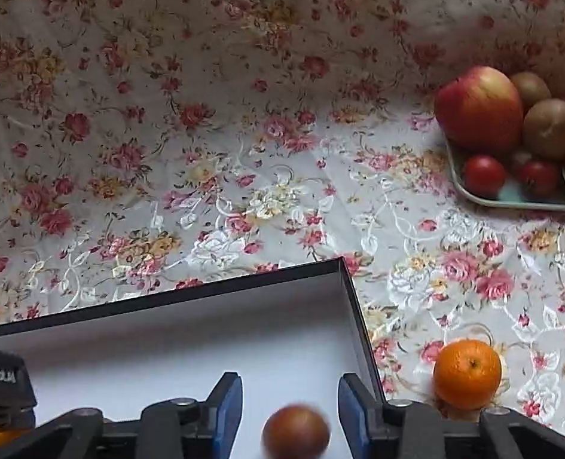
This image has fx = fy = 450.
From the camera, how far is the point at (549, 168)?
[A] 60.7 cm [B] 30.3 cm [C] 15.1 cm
[B]

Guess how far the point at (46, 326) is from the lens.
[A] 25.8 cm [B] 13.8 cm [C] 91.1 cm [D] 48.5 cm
[A]

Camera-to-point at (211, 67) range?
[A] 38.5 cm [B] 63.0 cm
[A]

